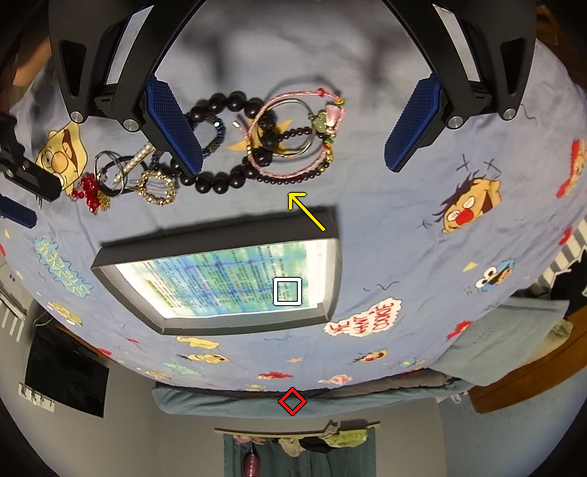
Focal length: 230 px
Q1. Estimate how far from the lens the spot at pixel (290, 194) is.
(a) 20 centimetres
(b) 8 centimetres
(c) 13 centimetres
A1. (a) 20 centimetres

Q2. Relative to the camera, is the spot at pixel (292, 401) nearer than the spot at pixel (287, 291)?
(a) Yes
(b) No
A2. (b) No

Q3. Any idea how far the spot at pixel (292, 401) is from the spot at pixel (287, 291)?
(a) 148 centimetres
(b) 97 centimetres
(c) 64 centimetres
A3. (b) 97 centimetres

